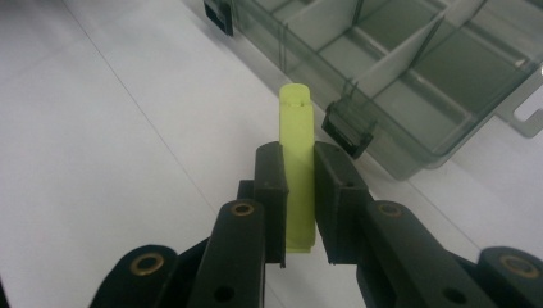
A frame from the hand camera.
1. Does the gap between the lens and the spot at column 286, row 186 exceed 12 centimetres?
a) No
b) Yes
a) No
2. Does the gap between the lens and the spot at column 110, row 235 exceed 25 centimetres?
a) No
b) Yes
a) No
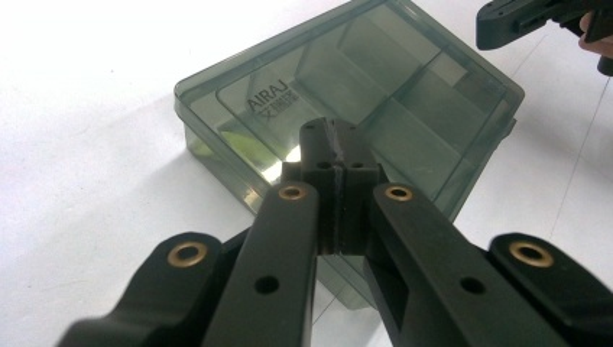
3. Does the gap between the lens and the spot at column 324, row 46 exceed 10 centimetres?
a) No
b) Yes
b) Yes
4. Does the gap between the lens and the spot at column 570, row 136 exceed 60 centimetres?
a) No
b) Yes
a) No
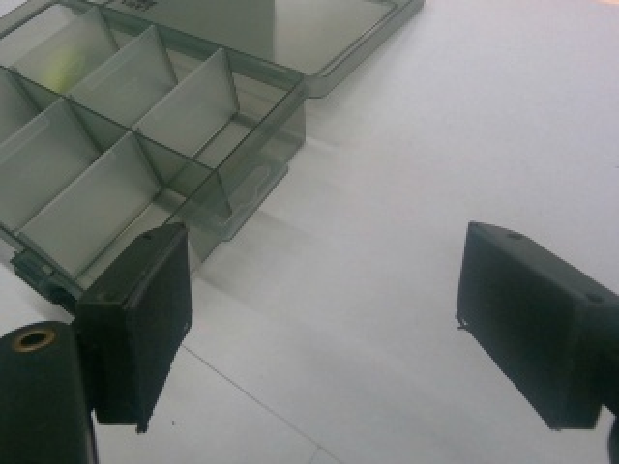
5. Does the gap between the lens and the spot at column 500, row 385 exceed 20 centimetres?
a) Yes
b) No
b) No
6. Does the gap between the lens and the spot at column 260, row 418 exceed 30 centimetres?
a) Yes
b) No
b) No
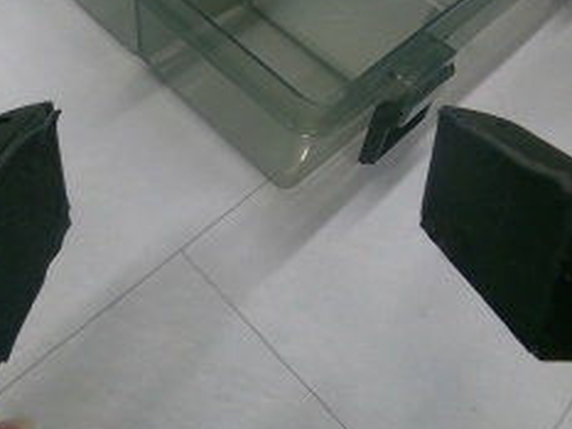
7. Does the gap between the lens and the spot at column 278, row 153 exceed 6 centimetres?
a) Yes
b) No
a) Yes
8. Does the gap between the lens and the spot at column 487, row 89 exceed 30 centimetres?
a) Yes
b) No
b) No
